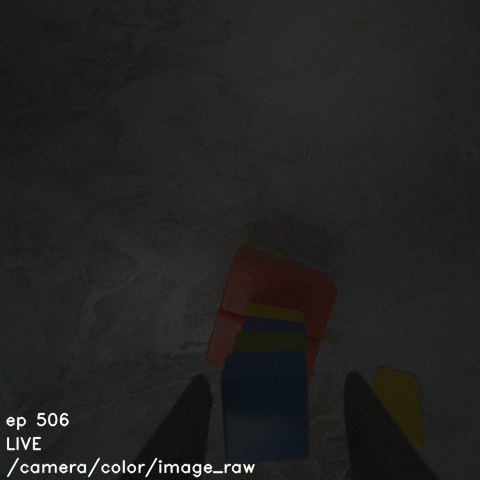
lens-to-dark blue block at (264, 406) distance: 10 cm.
